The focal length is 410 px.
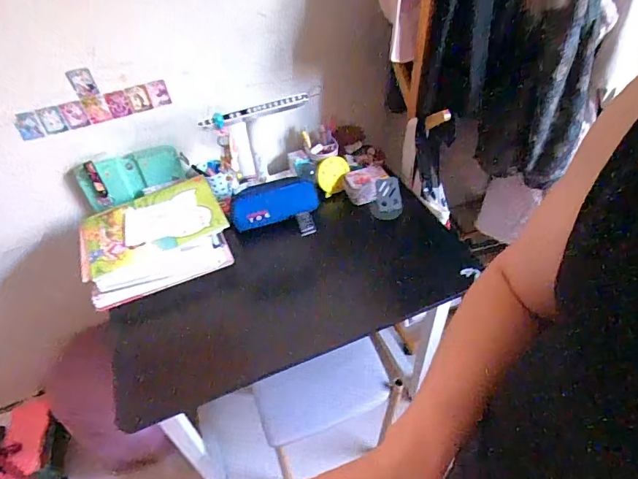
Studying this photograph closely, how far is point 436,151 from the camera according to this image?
1126 mm

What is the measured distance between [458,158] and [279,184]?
50.8cm

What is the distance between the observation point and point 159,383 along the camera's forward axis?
3.742 ft

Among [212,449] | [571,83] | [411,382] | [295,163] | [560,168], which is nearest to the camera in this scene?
[571,83]

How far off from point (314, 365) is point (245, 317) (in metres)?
0.220

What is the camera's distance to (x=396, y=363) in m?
1.563

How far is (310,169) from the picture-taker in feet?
3.697

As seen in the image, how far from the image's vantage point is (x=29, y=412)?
1.285 m

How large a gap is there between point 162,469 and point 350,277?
2.945 ft

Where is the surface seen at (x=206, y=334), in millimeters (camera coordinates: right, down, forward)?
(-298, 253, 1093)

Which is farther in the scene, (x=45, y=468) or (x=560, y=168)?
(x=45, y=468)

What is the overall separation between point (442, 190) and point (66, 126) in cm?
95.2

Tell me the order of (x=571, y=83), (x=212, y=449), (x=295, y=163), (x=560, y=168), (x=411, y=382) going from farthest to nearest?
(x=411, y=382), (x=212, y=449), (x=295, y=163), (x=560, y=168), (x=571, y=83)

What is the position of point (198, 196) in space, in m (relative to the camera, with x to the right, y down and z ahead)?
(-0.287, -0.104, 0.983)

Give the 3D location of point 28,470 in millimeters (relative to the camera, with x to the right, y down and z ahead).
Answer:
(-854, 678, 1207)

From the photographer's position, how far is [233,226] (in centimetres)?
100.2

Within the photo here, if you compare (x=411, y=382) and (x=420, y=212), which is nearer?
(x=420, y=212)

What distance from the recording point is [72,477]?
128.6 cm

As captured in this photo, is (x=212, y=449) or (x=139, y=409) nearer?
(x=139, y=409)

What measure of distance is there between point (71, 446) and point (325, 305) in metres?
0.932

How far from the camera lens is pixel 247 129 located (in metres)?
1.000

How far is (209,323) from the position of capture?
3.477 ft

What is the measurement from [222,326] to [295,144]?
1.876 ft
